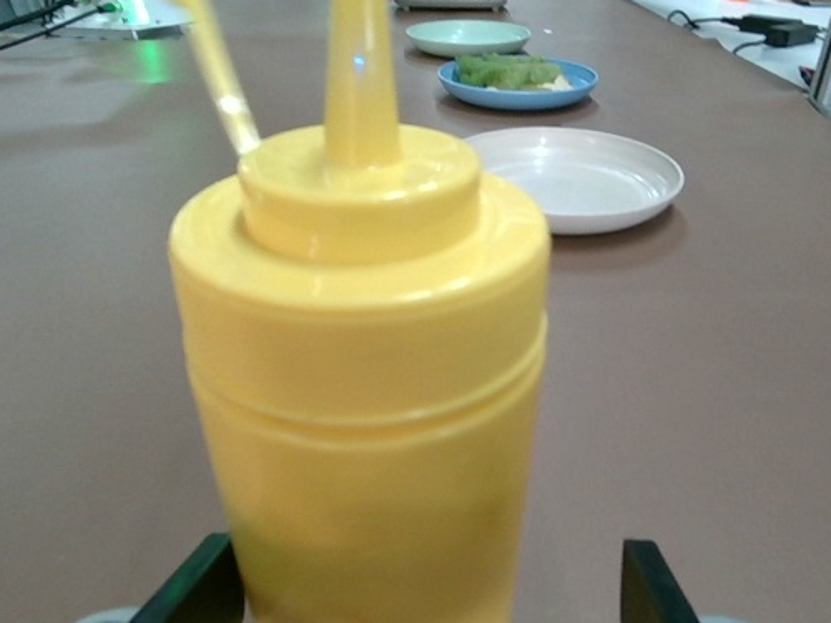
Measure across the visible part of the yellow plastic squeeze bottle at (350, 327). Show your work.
True size ≈ 5.6 cm
Edge pixels: (183, 327), (544, 327)
Apparent size = 544 - 183 = 361 px
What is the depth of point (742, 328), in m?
0.369
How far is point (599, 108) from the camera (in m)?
0.756
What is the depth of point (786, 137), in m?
0.680
